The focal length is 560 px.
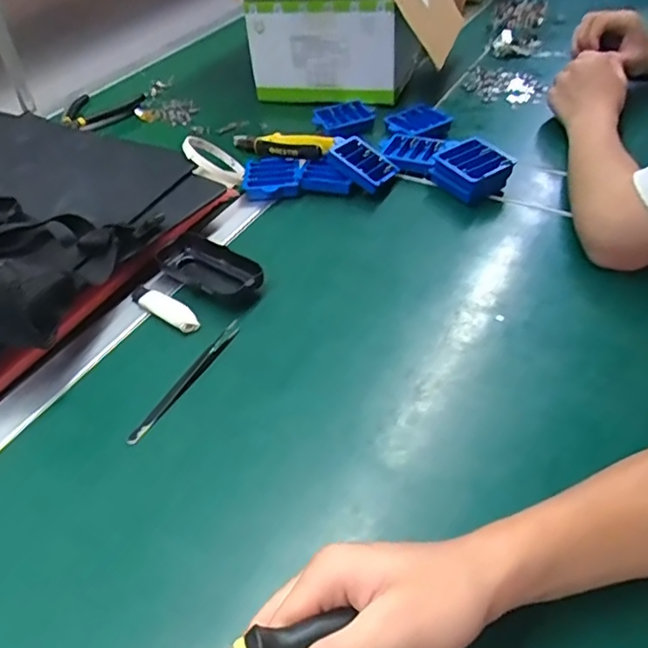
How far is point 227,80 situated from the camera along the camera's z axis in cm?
82.6

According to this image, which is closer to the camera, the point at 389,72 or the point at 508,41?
the point at 389,72

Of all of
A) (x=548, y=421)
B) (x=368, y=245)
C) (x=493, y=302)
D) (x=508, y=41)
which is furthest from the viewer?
(x=508, y=41)

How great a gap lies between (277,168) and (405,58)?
263 millimetres

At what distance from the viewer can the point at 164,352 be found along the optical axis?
494 mm

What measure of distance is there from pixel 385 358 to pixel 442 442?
3.58 inches

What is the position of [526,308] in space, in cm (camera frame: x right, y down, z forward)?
(17.8, -1.3, 49.4)

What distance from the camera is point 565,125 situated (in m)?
0.643

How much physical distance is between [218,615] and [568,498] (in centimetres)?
21.5

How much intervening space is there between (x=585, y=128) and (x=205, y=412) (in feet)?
1.646

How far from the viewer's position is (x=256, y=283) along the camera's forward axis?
523 millimetres

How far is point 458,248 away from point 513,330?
11.7cm

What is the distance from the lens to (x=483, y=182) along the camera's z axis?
22.43 inches

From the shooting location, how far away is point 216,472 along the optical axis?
1.331ft

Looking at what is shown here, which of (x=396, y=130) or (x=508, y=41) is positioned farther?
(x=508, y=41)

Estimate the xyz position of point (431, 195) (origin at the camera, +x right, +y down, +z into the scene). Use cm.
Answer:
(12.2, -14.6, 63.7)

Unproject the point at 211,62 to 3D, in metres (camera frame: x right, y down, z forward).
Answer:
(-0.164, -0.382, 0.821)

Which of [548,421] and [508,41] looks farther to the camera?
[508,41]

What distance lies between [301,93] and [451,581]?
27.36 inches

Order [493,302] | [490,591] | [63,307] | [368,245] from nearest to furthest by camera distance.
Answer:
[490,591]
[63,307]
[493,302]
[368,245]

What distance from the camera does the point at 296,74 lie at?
31.05 inches

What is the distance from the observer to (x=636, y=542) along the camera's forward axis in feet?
0.960

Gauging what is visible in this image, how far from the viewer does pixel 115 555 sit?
375 millimetres
